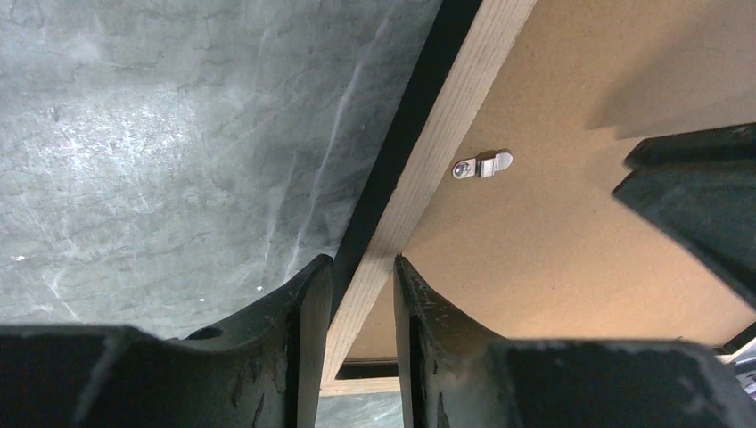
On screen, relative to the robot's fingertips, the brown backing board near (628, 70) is higher.
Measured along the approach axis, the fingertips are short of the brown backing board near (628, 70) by 4.4 centimeters.
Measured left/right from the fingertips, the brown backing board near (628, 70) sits 9.4 centimeters to the right.
